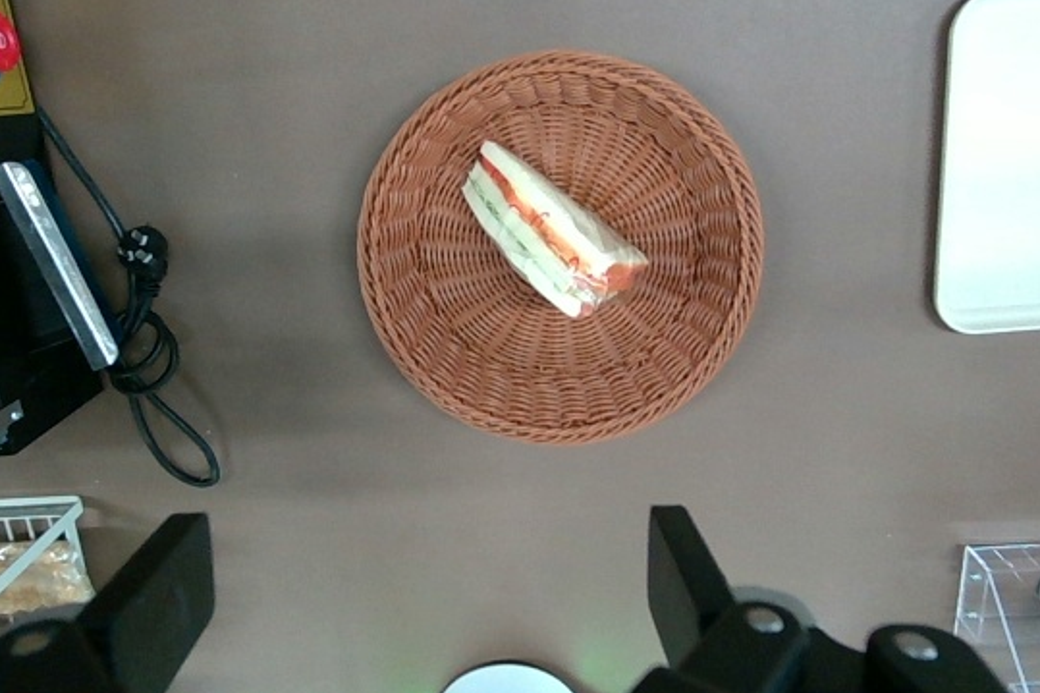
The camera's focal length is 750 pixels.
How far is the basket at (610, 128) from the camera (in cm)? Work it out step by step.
True span: about 29.1 cm
Edge pixels: (364, 208), (757, 286)
Span in pixels = sqrt((757 - 364)^2 + (286 - 208)^2) = 401 px
Depth = focal length * true span / span in pixels = 750 * 29.1 / 401 = 54.4 cm
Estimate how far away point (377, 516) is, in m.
0.66
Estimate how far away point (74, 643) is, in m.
0.10
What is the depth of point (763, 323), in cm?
60.9
